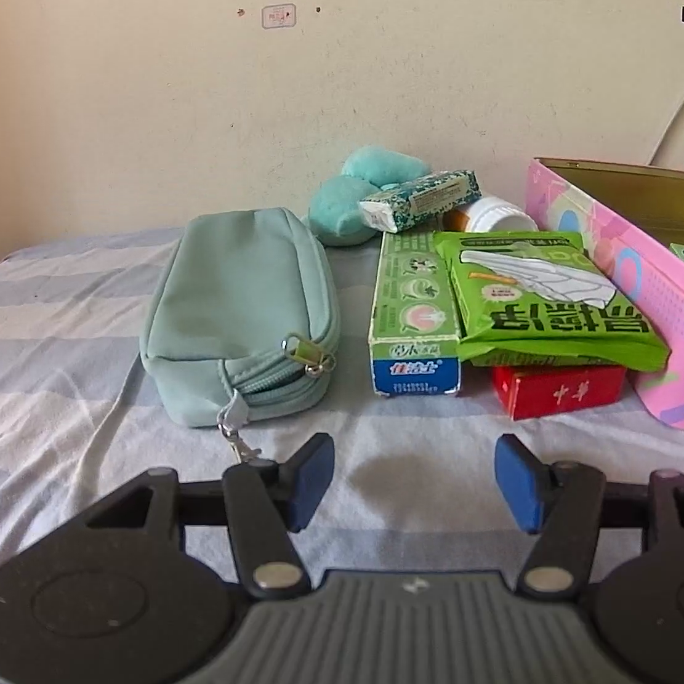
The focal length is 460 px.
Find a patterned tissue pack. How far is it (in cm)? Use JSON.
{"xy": [424, 196], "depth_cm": 30.2}
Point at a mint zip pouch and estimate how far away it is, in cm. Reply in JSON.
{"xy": [239, 309], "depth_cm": 24.1}
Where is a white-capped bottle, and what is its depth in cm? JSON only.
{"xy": [495, 214], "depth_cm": 30.3}
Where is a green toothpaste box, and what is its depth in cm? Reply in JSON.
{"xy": [415, 316], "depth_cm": 21.1}
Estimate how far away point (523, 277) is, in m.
0.207
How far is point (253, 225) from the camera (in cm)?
33.9
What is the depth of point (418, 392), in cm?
21.0
